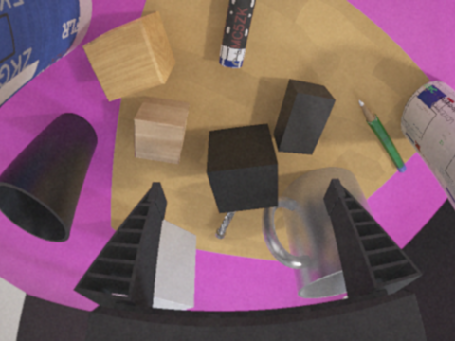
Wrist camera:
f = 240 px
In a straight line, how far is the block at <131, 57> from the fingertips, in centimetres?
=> 10.1 centimetres
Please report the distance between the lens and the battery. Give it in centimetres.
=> 11.4 centimetres
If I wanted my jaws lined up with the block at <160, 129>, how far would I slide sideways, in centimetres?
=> left 5.2 centimetres
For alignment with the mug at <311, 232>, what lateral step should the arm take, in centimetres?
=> right 5.3 centimetres
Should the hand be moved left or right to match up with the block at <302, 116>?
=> right
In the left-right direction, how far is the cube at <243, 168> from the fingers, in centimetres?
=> left 0.2 centimetres
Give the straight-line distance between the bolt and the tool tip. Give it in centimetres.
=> 13.2 centimetres
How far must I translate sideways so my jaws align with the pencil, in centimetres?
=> right 12.0 centimetres
